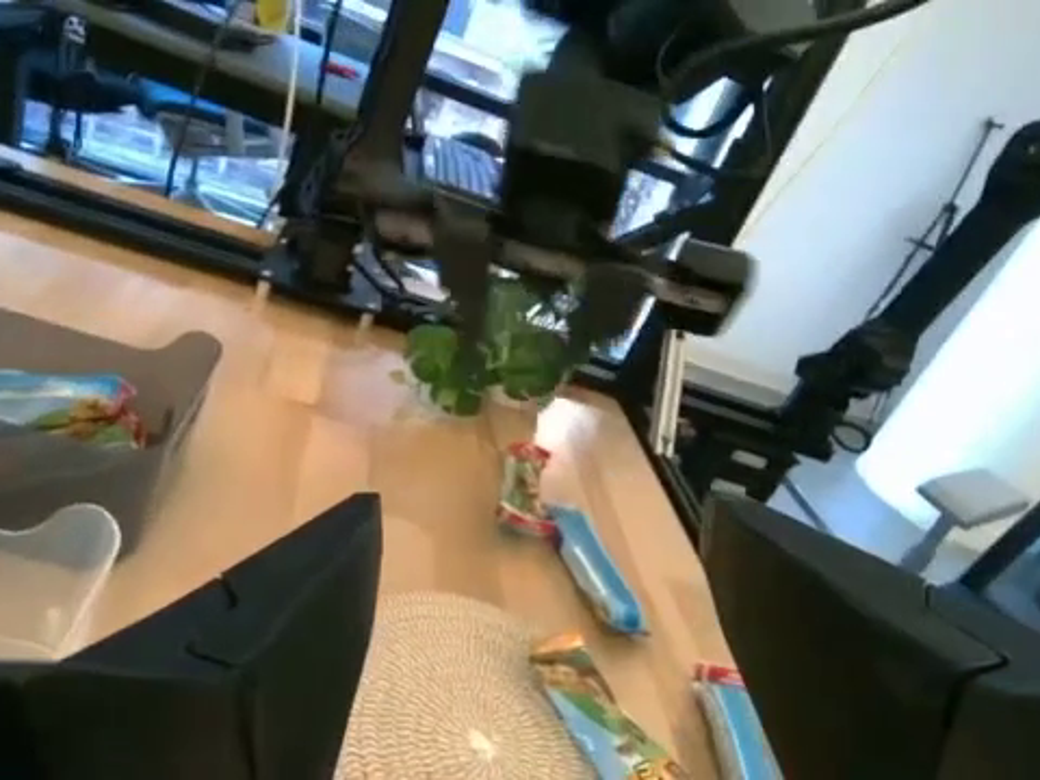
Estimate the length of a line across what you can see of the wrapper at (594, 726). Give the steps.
Physical span ~ 2.7 cm
Edge pixels: (575, 742), (618, 708)
Apparent span = sqrt((618 - 575)**2 + (742 - 708)**2) = 55 px
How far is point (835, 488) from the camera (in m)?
3.006
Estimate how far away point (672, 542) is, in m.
0.582
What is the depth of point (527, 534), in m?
0.513
